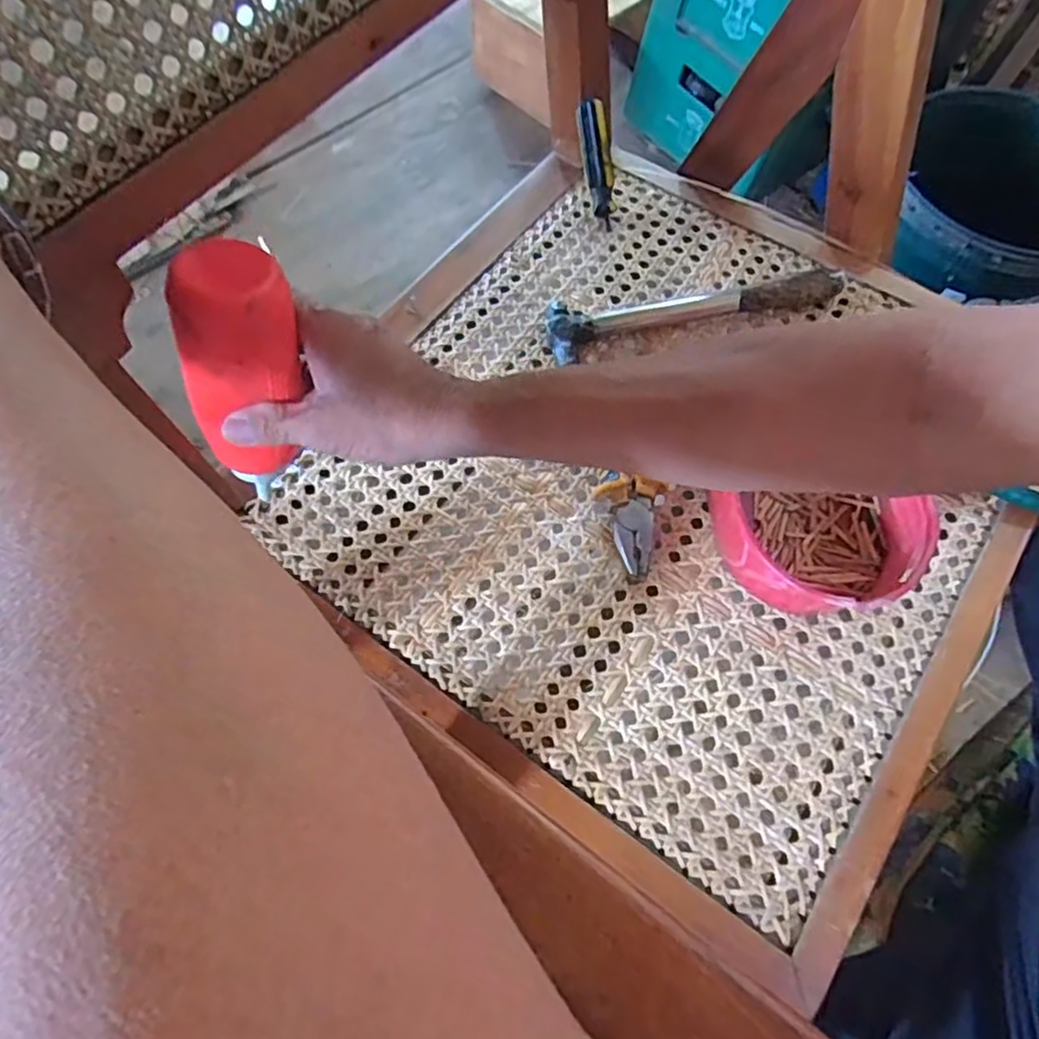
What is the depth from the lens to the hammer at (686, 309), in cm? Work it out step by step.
Edge pixels: (546, 336), (843, 287)
Real span parallel to the image plane ≈ 23.7 cm
Span in pixels = √((843 - 546)² + (336 - 287)²) = 301 px
Focal length ≈ 670 px
Depth = focal length × real span / span in pixels = 670 × 23.7 / 301 = 52.8 cm
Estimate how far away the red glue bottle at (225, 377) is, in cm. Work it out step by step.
Edge pixels: (207, 238), (265, 499)
Real span parallel to the image plane ≈ 14.6 cm
Span in pixels = √((265 - 207)² + (499 - 238)²) = 267 px
Depth = focal length × real span / span in pixels = 670 × 14.6 / 267 = 36.6 cm
